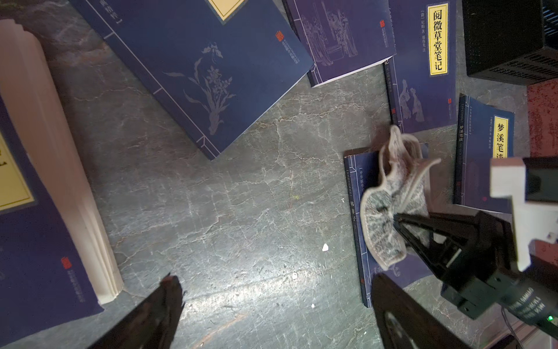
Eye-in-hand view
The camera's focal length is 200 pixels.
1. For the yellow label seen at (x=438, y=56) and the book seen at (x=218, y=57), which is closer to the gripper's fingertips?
the book
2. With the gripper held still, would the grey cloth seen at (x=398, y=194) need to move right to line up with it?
no
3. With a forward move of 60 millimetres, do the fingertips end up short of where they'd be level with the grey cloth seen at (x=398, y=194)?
yes
